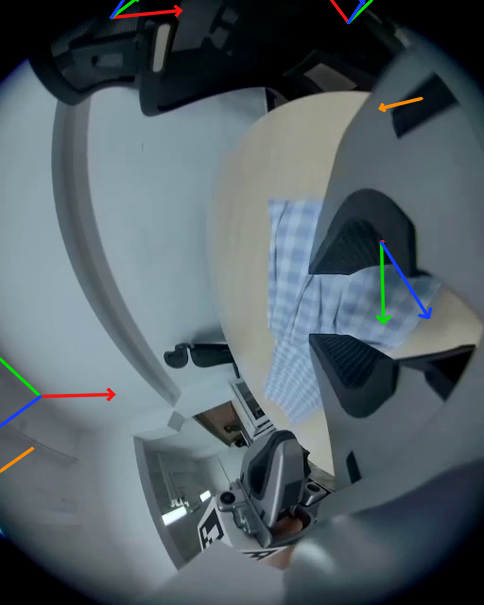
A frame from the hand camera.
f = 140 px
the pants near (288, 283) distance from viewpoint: 21.1 cm.
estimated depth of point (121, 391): 98.5 cm.
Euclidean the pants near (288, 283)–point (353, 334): 11.5 cm.
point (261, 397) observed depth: 57.2 cm.
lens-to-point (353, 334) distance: 14.4 cm.
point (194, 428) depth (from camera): 206.7 cm.
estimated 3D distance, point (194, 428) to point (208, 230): 302.8 cm.
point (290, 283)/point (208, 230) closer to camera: Point (290, 283).
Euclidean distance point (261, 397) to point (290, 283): 57.1 cm.
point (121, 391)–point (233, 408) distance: 224.6 cm.
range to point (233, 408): 254.0 cm.
